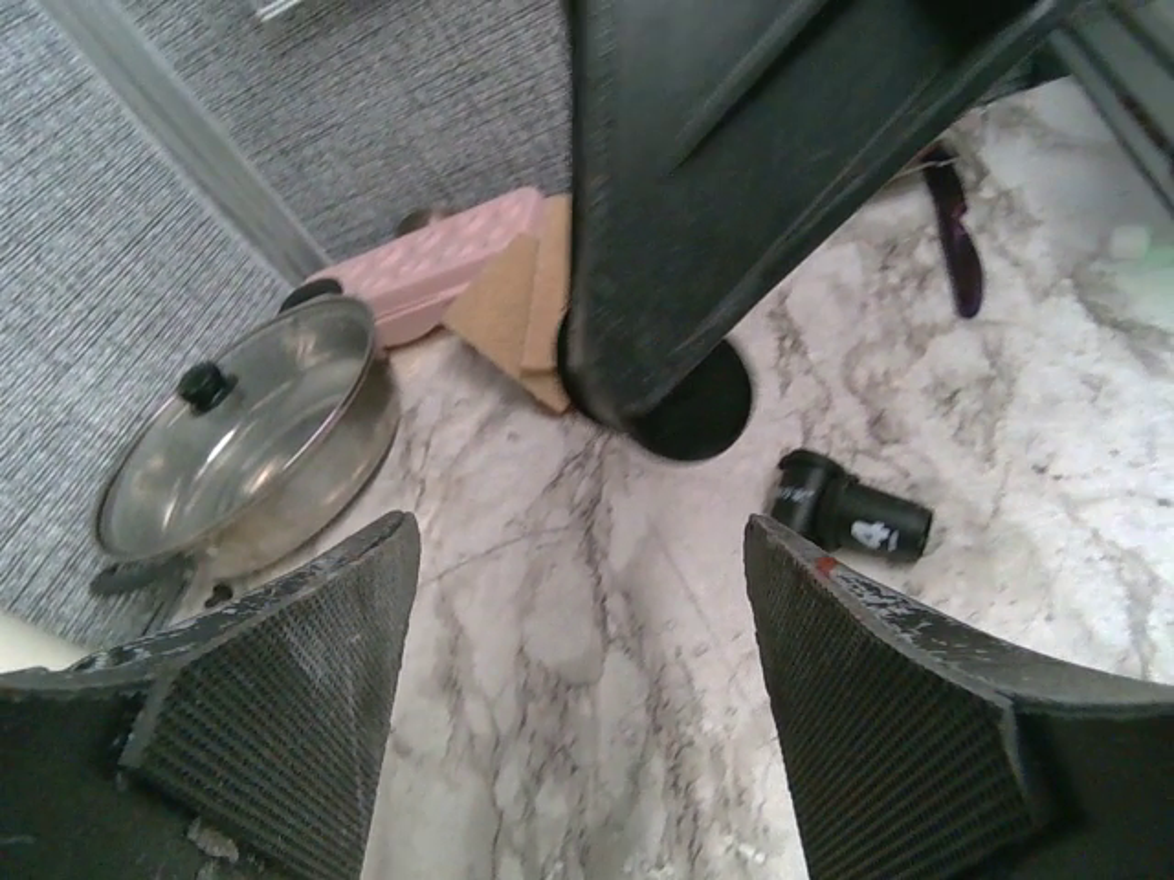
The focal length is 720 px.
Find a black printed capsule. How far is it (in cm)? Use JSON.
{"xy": [853, 512], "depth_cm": 31.9}
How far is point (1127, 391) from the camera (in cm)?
32.6
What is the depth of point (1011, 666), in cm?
7.3
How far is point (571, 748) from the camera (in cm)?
33.3
